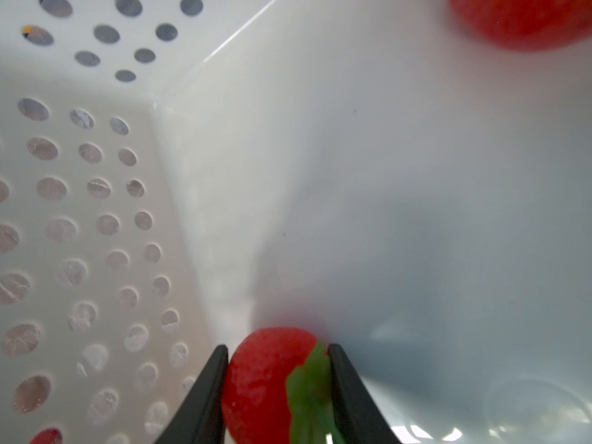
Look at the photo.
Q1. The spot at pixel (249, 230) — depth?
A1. About 11.2 cm.

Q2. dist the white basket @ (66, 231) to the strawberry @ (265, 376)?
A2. About 8.5 cm.

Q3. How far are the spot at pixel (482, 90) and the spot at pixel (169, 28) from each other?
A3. About 11.1 cm.

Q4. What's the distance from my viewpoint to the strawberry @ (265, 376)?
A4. About 7.1 cm.

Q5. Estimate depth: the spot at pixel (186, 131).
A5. About 12.2 cm.

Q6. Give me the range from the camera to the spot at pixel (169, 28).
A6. About 9.4 cm.

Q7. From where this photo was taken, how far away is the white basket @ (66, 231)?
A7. About 8.5 cm.

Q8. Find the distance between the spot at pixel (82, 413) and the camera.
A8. About 7.7 cm.

